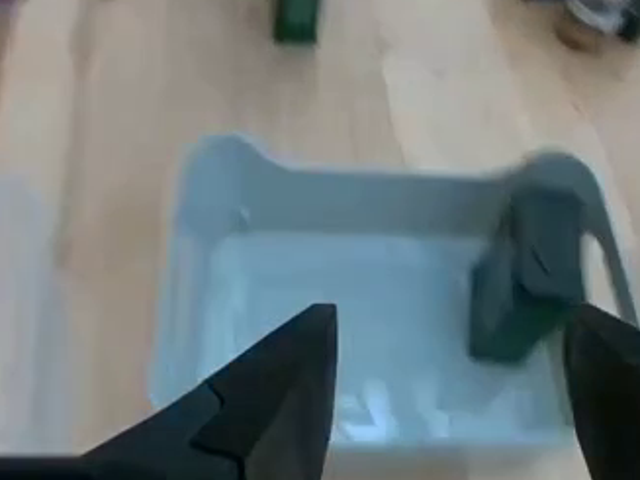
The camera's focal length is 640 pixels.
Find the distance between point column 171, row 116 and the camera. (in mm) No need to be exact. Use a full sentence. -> By my estimate, point column 171, row 116 is 392 mm from the camera.
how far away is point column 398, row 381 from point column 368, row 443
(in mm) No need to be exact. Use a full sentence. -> As the crow flies, point column 368, row 443 to point column 398, row 381 is 35 mm.
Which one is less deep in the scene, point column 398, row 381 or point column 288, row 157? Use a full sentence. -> Between point column 398, row 381 and point column 288, row 157, the one closer to the camera is point column 398, row 381.
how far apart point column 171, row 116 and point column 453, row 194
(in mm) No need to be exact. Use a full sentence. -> The Euclidean distance from point column 171, row 116 to point column 453, row 194 measures 180 mm.
